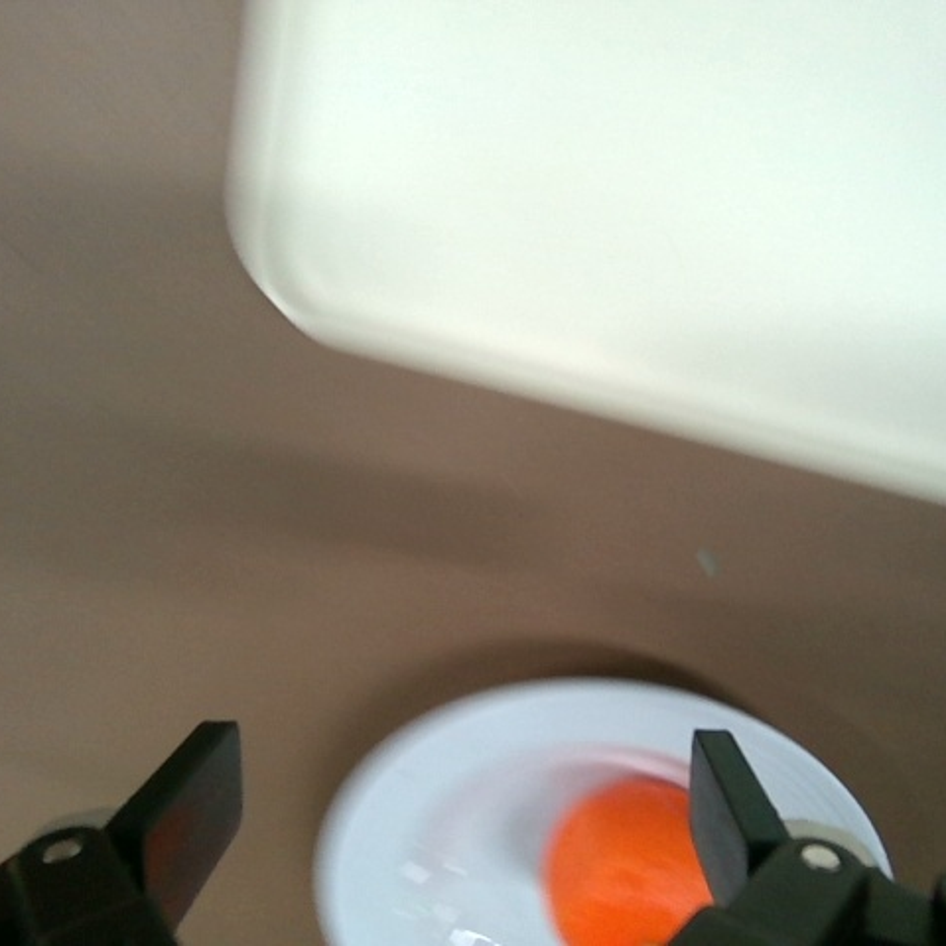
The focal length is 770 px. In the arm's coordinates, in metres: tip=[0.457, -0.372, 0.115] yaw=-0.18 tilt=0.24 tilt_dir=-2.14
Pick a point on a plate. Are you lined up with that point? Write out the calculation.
Plate: at (412, 848)
Spot straight below the gripper: (516, 548)
Error right in the picture ≈ -0.044 m
Error up in the picture ≈ -0.127 m
Picture right, in the arm's axes = (cos(yaw), sin(yaw)) = (cos(-0.18), sin(-0.18)) = (0.984, -0.179)
Picture up, in the arm's axes = (-sin(yaw), cos(yaw)) = (0.179, 0.984)
Move = error right * picture right + error up * picture up = -0.044 * (0.984, -0.179) + (-0.127) * (0.179, 0.984) = (-0.066, -0.117) m
Target = tip + move = (0.457, -0.372) + (-0.066, -0.117) = (0.391, -0.489) m
Length of the move = sqrt((-0.066)^2 + (-0.117)^2) = 0.134 m
Lined up (within 0.02 m)? 0.134 >= 0.02, so no
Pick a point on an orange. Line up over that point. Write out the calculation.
Orange: at (615, 868)
Spot straight below the gripper: (516, 548)
Error right in the picture ≈ 0.037 m
Error up in the picture ≈ -0.106 m
Picture right, in the arm's axes = (cos(yaw), sin(yaw)) = (cos(-0.18), sin(-0.18)) = (0.984, -0.179)
Picture up, in the arm's axes = (-sin(yaw), cos(yaw)) = (0.179, 0.984)
Move = error right * picture right + error up * picture up = 0.037 * (0.984, -0.179) + (-0.106) * (0.179, 0.984) = (0.017, -0.111) m
Target = tip + move = (0.457, -0.372) + (0.017, -0.111) = (0.474, -0.483) m
Length of the move = sqrt(0.017^2 + (-0.111)^2) = 0.112 m
Lined up before moving (within 0.02 m)? 0.112 >= 0.02, so no
